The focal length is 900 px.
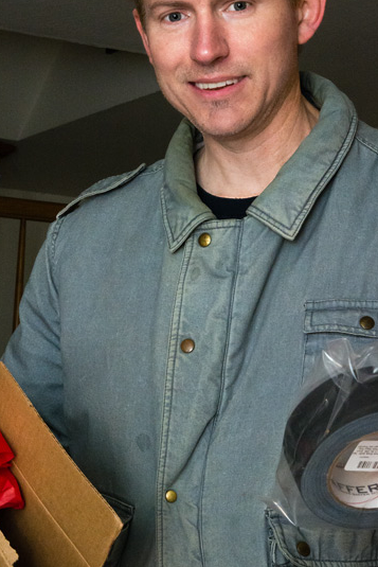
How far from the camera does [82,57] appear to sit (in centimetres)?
448

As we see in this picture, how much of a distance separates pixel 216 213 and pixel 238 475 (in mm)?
327

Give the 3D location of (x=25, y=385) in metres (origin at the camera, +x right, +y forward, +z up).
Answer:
(-0.22, 1.21, -0.14)

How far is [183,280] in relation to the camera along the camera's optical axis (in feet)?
3.40

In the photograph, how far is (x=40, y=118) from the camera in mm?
4678

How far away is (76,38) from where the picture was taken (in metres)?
3.19

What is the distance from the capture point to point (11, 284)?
18.8 feet

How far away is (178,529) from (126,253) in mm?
346

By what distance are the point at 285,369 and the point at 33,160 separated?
441 centimetres

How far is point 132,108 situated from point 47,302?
3027mm

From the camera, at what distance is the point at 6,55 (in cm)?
478

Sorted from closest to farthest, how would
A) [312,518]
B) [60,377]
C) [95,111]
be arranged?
[312,518], [60,377], [95,111]

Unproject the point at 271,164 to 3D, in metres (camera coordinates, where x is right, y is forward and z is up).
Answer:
(0.10, 1.09, 0.14)

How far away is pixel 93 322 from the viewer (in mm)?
1112

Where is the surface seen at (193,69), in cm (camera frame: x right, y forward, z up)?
(0, 101, 24)

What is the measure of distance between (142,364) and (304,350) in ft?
0.66

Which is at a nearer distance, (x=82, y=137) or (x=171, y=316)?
(x=171, y=316)

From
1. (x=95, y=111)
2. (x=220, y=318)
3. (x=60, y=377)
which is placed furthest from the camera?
(x=95, y=111)

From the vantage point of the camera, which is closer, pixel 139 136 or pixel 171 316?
pixel 171 316

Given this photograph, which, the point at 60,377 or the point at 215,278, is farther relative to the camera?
the point at 60,377

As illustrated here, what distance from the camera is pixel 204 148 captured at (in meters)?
1.20

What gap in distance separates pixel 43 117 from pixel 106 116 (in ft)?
1.79

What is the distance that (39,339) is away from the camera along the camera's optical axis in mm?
1211
